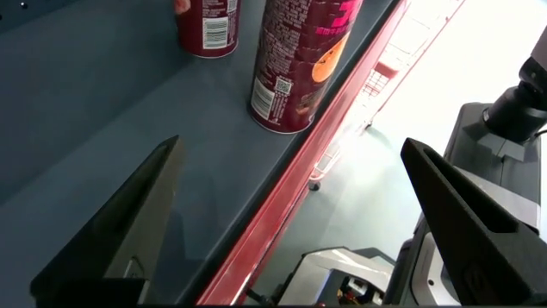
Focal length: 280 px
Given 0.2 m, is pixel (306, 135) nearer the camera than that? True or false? False
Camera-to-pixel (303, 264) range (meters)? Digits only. 0.961
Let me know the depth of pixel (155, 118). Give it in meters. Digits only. 0.244
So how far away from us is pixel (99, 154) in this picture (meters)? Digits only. 0.217
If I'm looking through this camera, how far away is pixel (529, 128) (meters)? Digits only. 0.470
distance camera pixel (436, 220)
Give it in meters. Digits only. 0.100
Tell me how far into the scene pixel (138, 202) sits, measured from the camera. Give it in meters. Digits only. 0.086
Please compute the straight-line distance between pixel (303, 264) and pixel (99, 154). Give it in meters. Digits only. 0.869
